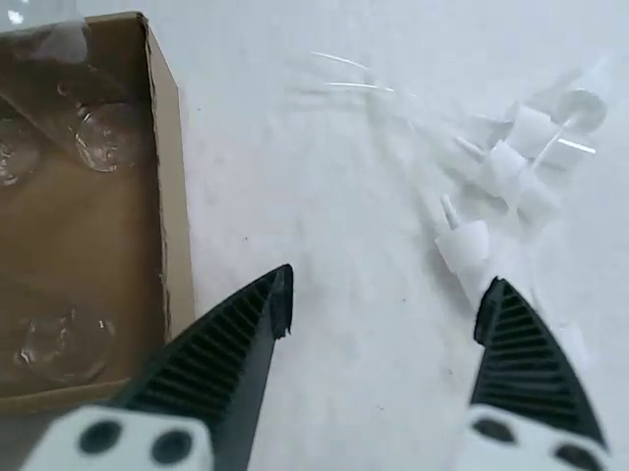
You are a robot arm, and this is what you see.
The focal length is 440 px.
pixel column 327, row 47 further from lens than the box wall @ column 168, row 196
True or false?
Answer:
True
pixel column 70, row 315 further from lens than pixel column 266, row 142
True or false?
Answer:
False
pixel column 163, row 118 further from lens than pixel column 103, row 166
True or false?
Answer:
False
How far off is pixel column 128, row 298 from whoever took this picture?
Answer:
21.2 cm
